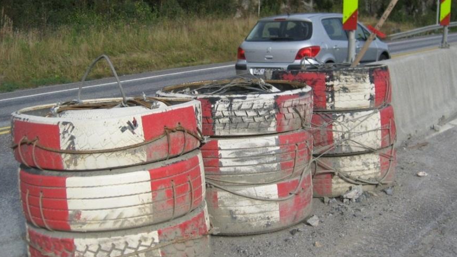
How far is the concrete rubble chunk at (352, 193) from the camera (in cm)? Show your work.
Edge pixels: (343, 201), (362, 186)
Physical size ≈ 21.1 cm
Apparent size = √((362 - 343)² + (201 - 186)²) = 24 px
Focal length ≈ 610 px
Depth = focal length · physical size / apparent size = 610 · 21.1 / 24 = 536.3 cm
